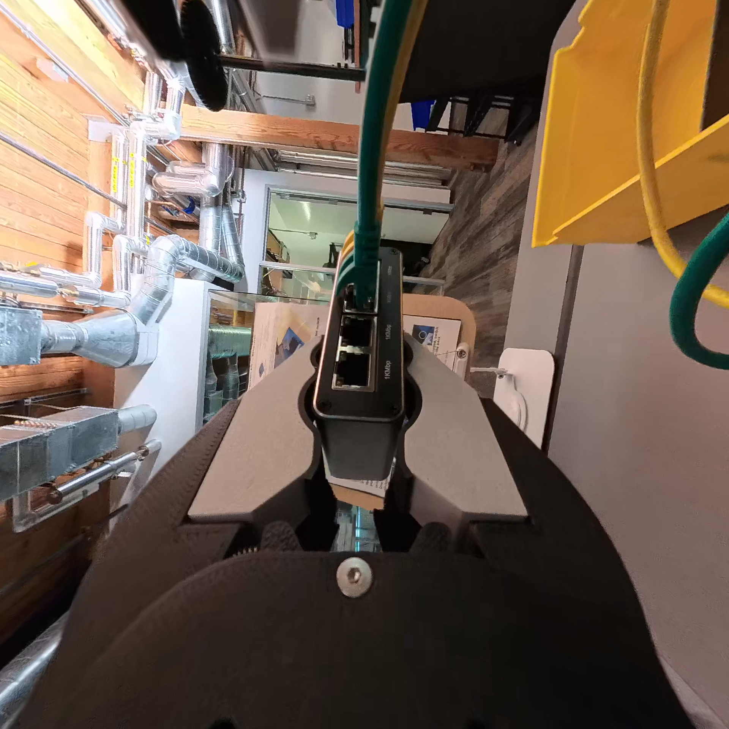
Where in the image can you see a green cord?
(367, 165)

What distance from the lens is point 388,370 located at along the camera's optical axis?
9.7 cm

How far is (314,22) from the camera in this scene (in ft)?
13.70

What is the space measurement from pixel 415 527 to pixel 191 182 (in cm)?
362.0

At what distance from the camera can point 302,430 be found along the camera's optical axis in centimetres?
8.3

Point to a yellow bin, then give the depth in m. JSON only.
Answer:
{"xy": [610, 159], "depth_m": 0.320}

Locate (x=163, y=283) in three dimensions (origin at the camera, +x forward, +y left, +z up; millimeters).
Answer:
(2504, 1646, 661)

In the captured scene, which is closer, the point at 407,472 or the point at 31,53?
the point at 407,472

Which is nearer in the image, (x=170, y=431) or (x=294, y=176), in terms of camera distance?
(x=170, y=431)

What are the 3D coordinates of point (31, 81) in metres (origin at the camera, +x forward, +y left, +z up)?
(2.120, 2.309, 1.959)

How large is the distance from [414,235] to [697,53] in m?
4.78

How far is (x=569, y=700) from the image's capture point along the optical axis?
39 millimetres

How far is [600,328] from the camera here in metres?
0.36

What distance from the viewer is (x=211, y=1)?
2888mm

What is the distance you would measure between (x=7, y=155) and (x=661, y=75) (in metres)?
3.36

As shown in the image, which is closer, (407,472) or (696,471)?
(407,472)

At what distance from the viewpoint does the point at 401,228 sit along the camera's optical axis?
179.35 inches

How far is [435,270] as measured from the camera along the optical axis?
182.07 inches

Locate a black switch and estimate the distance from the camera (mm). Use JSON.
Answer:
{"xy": [358, 399], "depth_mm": 91}

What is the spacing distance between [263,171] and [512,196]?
3107mm
